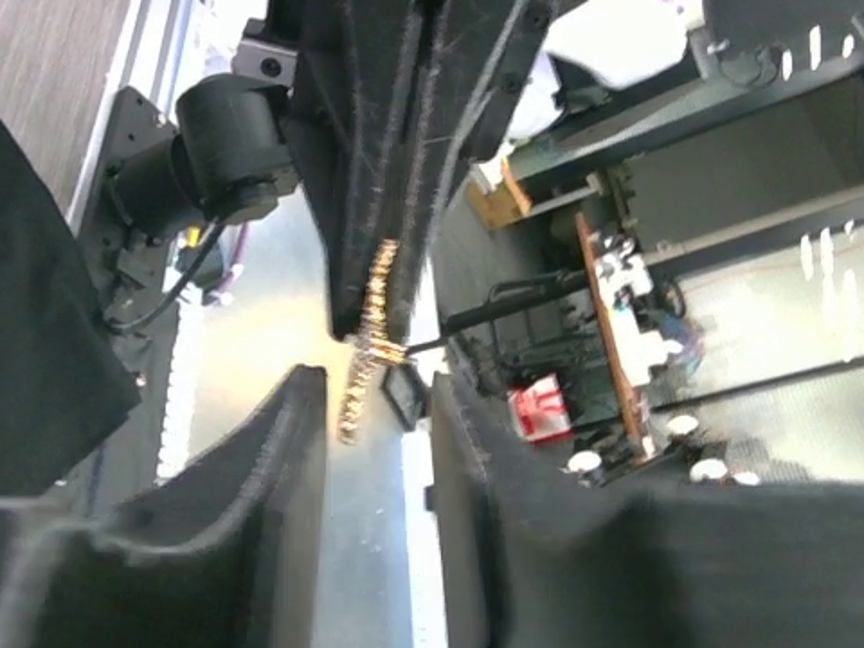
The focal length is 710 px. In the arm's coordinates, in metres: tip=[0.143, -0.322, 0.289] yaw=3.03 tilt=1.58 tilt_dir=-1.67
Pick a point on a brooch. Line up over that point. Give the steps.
Brooch: at (373, 299)
Where the gripper would land: left of the picture
Gap right in the picture ~ -0.014 m, after correcting for the viewing angle (in raw pixels, the point is right of the landing spot)
Gap up in the picture ~ 0.007 m
Picture right, in the arm's axes = (cos(yaw), sin(yaw)) = (cos(3.03), sin(3.03)) = (-0.994, 0.111)
Picture up, in the arm's axes = (-sin(yaw), cos(yaw)) = (-0.111, -0.994)
Move = gap right * picture right + gap up * picture up = -0.014 * (-0.994, 0.111) + 0.007 * (-0.111, -0.994) = (0.013, -0.009) m
Target = tip + move = (0.143, -0.322) + (0.013, -0.009) = (0.156, -0.331) m
Distance to move = sqrt(0.013**2 + (-0.009)**2) = 0.016 m
Lined up to begin with (within 0.02 m)? 0.016 < 0.02, so yes
